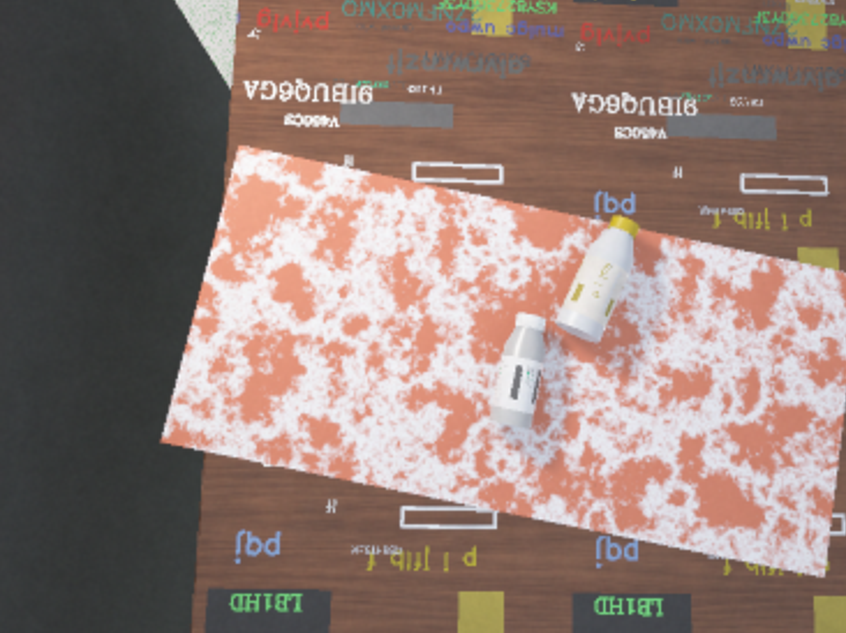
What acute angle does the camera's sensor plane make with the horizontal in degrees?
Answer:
6°
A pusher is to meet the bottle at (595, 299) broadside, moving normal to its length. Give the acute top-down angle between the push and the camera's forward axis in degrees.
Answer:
64°
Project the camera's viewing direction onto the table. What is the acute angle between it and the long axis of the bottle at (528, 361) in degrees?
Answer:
17°
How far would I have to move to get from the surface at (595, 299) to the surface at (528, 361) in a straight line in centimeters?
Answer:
9 cm
